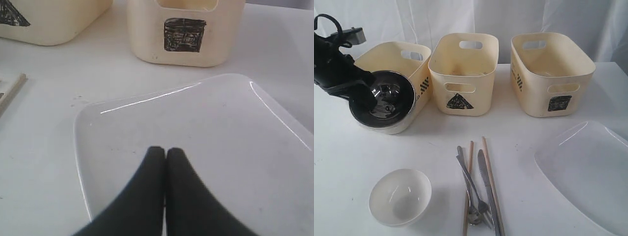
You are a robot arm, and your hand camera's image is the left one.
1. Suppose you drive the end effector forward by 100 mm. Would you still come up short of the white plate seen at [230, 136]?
yes
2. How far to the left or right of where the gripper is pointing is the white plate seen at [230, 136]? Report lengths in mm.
right by 76 mm
